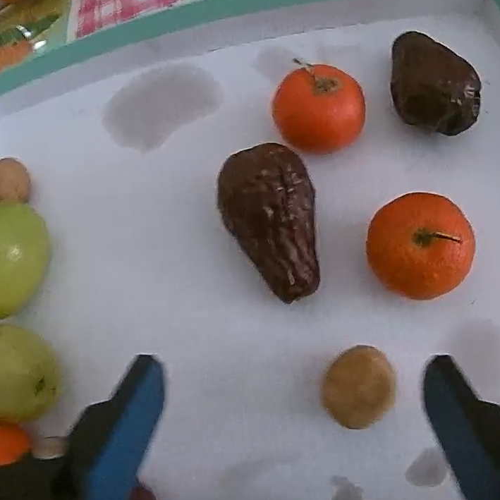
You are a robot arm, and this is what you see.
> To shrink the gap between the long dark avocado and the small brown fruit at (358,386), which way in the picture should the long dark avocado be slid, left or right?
Right.
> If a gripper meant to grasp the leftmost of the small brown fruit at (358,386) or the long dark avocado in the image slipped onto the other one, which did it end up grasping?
The small brown fruit.
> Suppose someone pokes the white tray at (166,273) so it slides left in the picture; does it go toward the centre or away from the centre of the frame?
Away from the centre.
